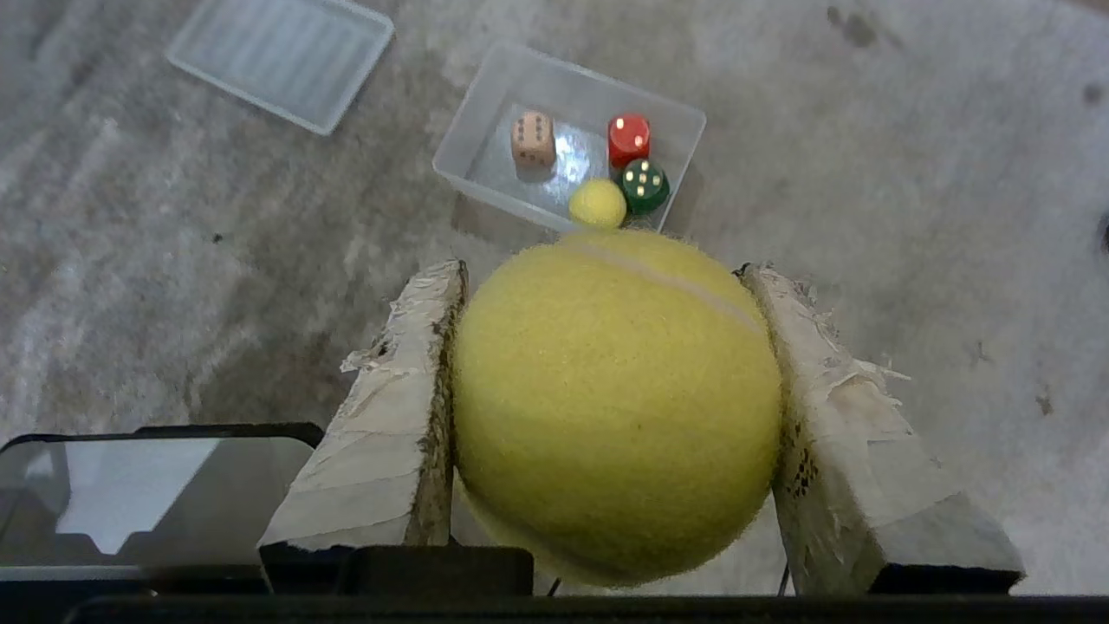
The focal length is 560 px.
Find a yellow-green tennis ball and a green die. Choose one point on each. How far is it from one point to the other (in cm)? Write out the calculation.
Yellow-green tennis ball: at (599, 204), depth ≈ 61.2 cm
Green die: at (645, 185), depth ≈ 61.8 cm
Difference in the image plane ≈ 5.7 cm
Depth difference = 61.8 − 61.2 = 0.6 cm
Straight-line distance = √(difference in the image plane² + depth difference²) = √(5.7² + 0.6²) = 5.7 cm
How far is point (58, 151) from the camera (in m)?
0.743
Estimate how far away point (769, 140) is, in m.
0.675
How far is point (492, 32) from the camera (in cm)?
72.6
